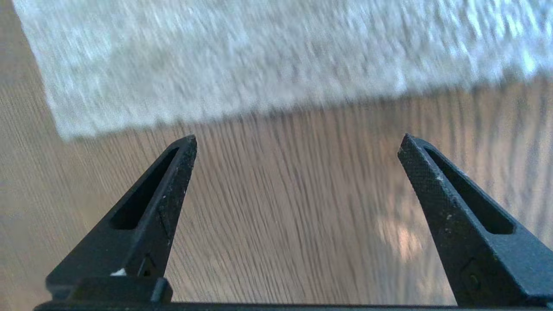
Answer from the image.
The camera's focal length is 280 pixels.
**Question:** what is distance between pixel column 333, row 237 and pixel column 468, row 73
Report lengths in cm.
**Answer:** Approximately 13.1 cm

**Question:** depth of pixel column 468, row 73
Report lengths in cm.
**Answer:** Approximately 14.6 cm

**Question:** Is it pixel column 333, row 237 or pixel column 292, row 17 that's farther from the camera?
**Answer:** Pixel column 333, row 237

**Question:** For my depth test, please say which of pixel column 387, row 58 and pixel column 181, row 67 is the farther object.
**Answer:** Pixel column 181, row 67

